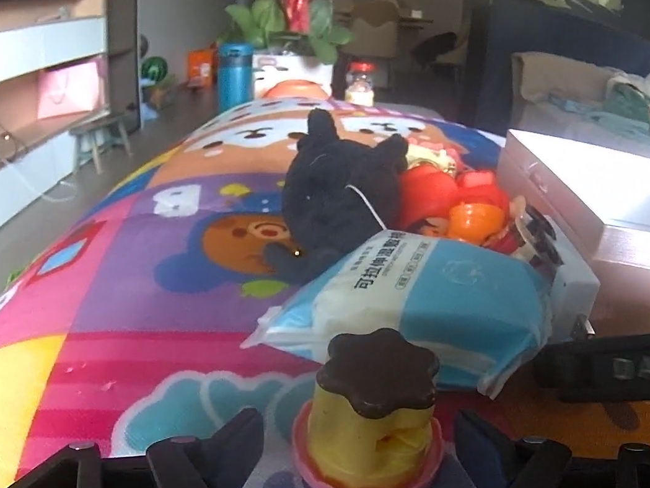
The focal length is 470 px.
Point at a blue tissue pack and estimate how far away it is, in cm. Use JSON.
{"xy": [417, 299], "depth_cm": 18.0}
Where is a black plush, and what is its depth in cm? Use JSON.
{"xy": [343, 186], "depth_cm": 23.1}
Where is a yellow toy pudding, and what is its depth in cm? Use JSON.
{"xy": [372, 434], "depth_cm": 13.2}
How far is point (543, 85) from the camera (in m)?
1.762
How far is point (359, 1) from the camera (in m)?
3.378
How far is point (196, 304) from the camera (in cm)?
23.2
